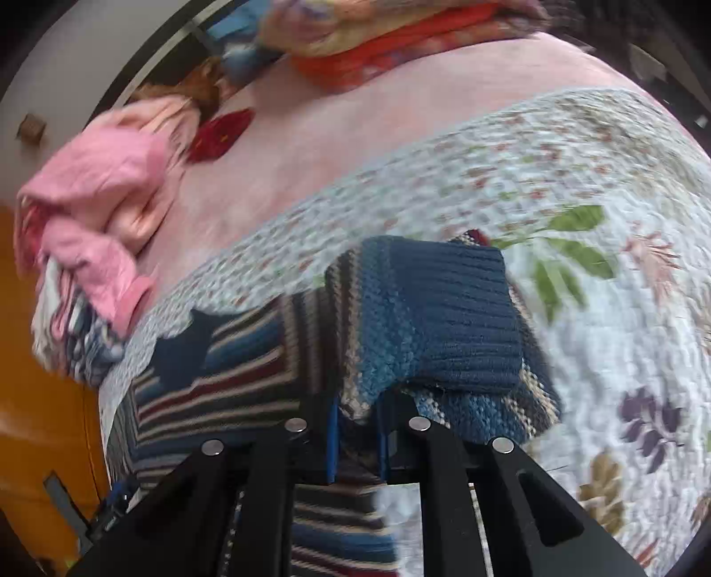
From where this photo was taken, how far away is the point at (135, 295)?
[A] 0.886 meters
[B] 0.220 meters
[C] 0.442 meters
=> [C] 0.442 meters
Quick check: how far is the point at (197, 300) from the sleeve located at (426, 320)?
[A] 0.101 meters
[B] 0.236 meters
[C] 0.154 meters
[D] 0.361 meters
=> [D] 0.361 meters
Quick check: how far is the point at (316, 444) from the point at (135, 295)?
[A] 0.366 meters
[B] 0.225 meters
[C] 0.593 meters
=> [C] 0.593 meters
Which is at less depth: the sleeve located at (426, 320) or the point at (433, 235)?
[A] the point at (433, 235)
[B] the sleeve located at (426, 320)
=> [B] the sleeve located at (426, 320)
Checking: how far is the point at (197, 300) from my camera right now?
[A] 0.360 meters
[B] 0.193 meters
[C] 0.104 meters
=> [A] 0.360 meters
Range to the point at (279, 440)?
[A] 0.315 meters
[B] 0.031 meters
[C] 0.146 meters
[D] 0.067 meters
=> [D] 0.067 meters
